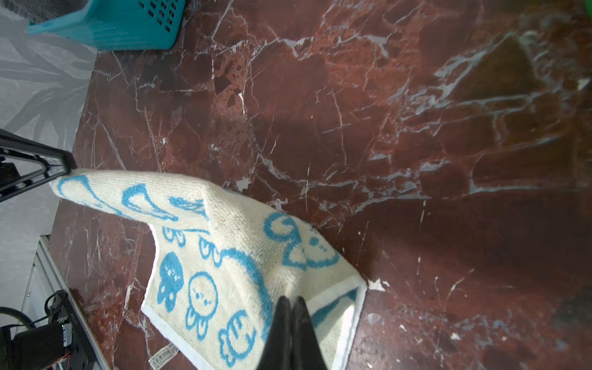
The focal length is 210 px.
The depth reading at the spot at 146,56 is 37 centimetres.
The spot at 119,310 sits 33 centimetres from the camera.
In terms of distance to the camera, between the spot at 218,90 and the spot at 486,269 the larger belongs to the spot at 218,90.
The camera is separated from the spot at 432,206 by 15 centimetres.
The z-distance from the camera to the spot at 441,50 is 15 centimetres.
